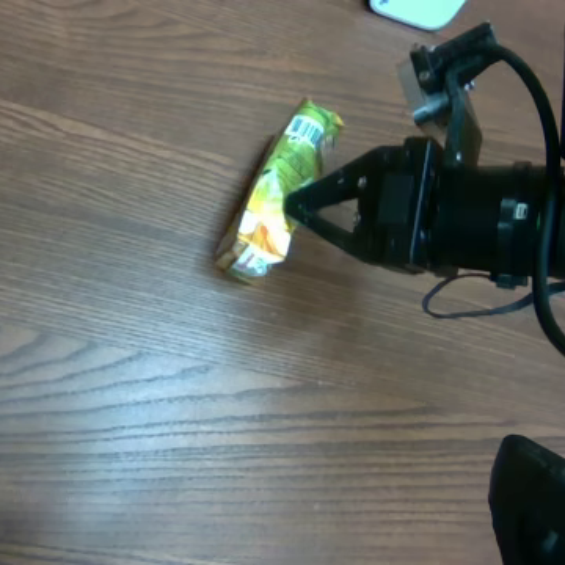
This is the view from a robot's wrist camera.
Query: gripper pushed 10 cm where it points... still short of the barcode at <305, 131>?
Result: Yep.
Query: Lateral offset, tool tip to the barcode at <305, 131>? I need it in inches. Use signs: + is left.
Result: -2.5
